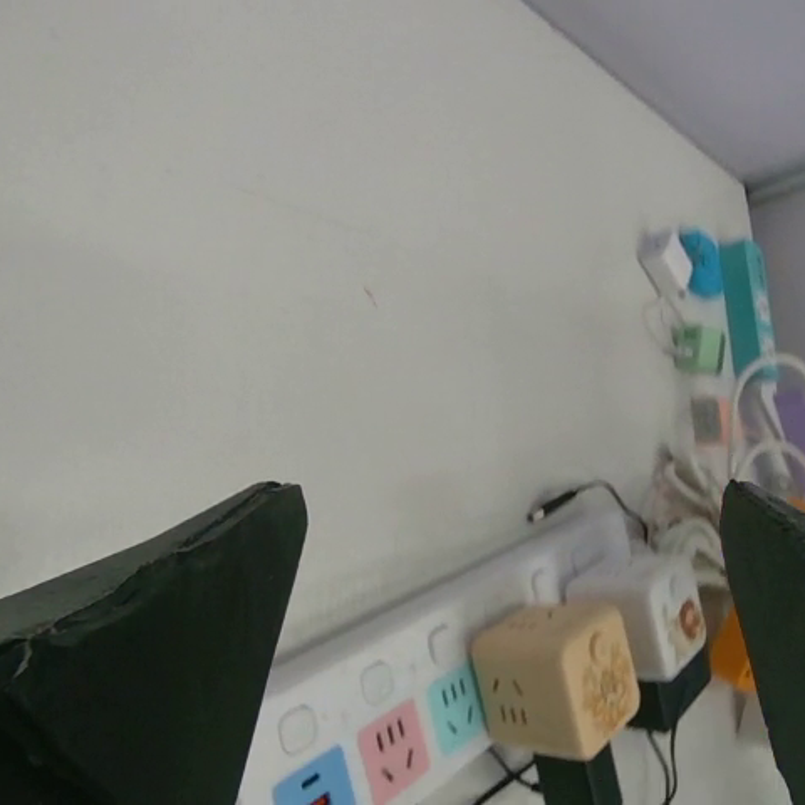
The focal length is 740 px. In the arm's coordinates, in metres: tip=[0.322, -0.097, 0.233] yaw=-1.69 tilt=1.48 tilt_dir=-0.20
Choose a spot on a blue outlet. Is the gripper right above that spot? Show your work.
Blue outlet: at (458, 711)
Going straight down, the gripper lands at: (125, 678)
Gap right in the picture ≈ 0.157 m
Gap up in the picture ≈ 0.006 m, ignoring height (the point only appears below the landing spot because of the viewpoint)
Picture right, in the arm's axes = (cos(yaw), sin(yaw)) = (cos(-1.69), sin(-1.69)) = (-0.119, -0.993)
Picture up, in the arm's axes = (-sin(yaw), cos(yaw)) = (0.993, -0.119)
Move = gap right × picture right + gap up × picture up = 0.157 × (-0.119, -0.993) + 0.006 × (0.993, -0.119) = (-0.013, -0.157) m
Goal = tip + move = (0.322, -0.097) + (-0.013, -0.157) = (0.309, -0.254) m
Length of the move = √((-0.013)² + (-0.157)²) = 0.158 m
Lined up (within 0.02 m)? 0.158 ≥ 0.02, so no
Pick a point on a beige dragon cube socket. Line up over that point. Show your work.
Beige dragon cube socket: at (550, 658)
Going straight down, the gripper lands at: (125, 678)
Gap right in the picture ≈ 0.167 m
Gap up in the picture ≈ 0.023 m
Picture right, in the arm's axes = (cos(yaw), sin(yaw)) = (cos(-1.69), sin(-1.69)) = (-0.119, -0.993)
Picture up, in the arm's axes = (-sin(yaw), cos(yaw)) = (0.993, -0.119)
Move = gap right × picture right + gap up × picture up = 0.167 × (-0.119, -0.993) + 0.023 × (0.993, -0.119) = (0.003, -0.169) m
Goal = tip + move = (0.322, -0.097) + (0.003, -0.169) = (0.325, -0.266) m
Length of the move = √(0.003² + (-0.169)²) = 0.169 m
Lined up before moving (within 0.02 m)? 0.169 ≥ 0.02, so no
